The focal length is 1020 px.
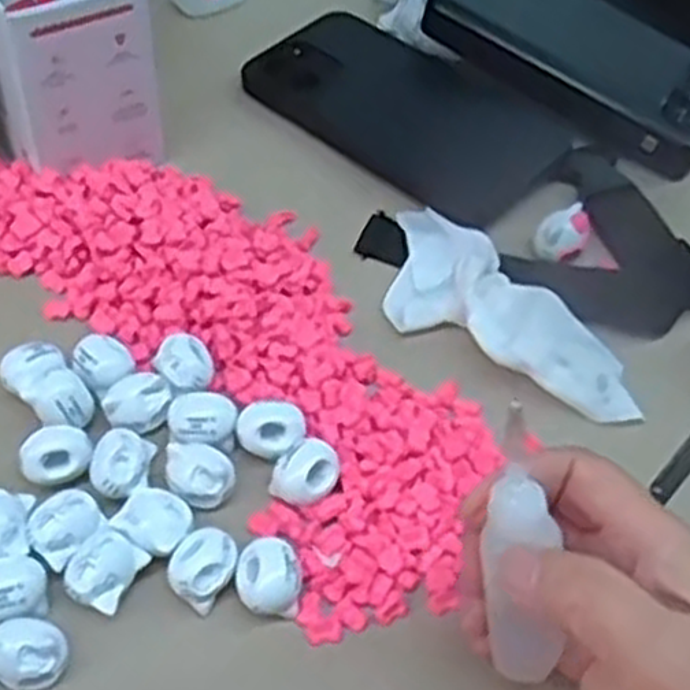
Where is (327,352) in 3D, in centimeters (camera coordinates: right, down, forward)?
(-0.7, 0.3, 41.4)

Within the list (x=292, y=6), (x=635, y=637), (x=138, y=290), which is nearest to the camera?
(x=635, y=637)

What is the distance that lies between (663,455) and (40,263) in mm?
272

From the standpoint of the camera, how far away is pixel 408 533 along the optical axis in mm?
363

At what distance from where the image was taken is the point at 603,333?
17.20 inches

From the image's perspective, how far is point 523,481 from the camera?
287 millimetres

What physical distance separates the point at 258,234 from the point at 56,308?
0.093m

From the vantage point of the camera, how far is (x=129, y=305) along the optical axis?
424 mm

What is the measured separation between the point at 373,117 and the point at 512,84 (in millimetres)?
72

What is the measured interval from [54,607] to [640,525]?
0.638ft

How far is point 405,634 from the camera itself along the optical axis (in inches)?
13.63

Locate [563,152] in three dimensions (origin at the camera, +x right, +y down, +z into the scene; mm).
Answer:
(107, -95, 501)

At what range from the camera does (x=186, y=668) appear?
1.110 feet

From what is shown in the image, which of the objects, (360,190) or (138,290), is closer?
(138,290)

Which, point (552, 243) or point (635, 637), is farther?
point (552, 243)

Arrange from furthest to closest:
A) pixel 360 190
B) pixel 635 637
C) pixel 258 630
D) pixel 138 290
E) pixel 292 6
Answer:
pixel 292 6 > pixel 360 190 > pixel 138 290 > pixel 258 630 > pixel 635 637

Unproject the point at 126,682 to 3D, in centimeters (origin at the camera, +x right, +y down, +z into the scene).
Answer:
(-7.2, 11.2, 33.5)

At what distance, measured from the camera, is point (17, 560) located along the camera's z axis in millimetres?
347

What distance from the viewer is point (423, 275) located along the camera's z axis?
44.6 cm

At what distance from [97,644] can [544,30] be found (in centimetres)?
35.9

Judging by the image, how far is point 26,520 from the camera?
13.94 inches

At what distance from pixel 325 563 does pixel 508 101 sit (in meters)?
0.267
